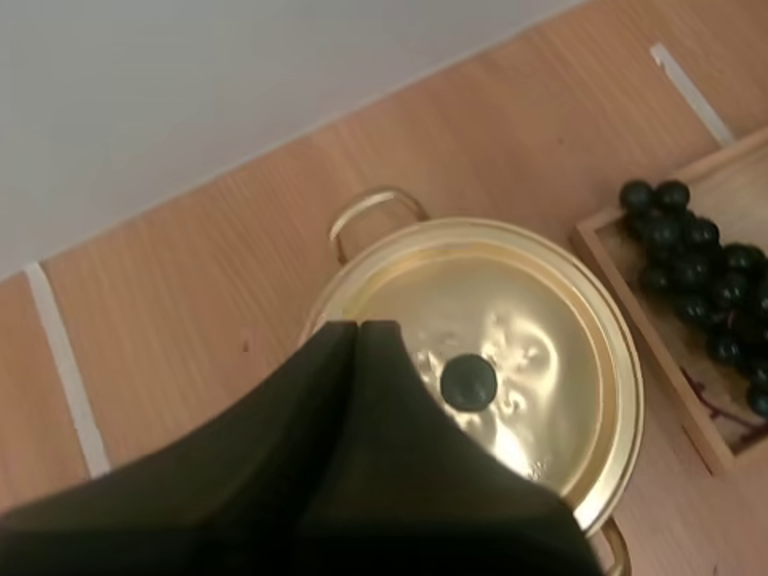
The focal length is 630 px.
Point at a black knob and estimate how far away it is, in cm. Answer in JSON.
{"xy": [468, 381], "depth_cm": 29.8}
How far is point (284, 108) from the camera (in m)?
0.396
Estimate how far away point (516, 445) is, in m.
0.294
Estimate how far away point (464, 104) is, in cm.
43.8
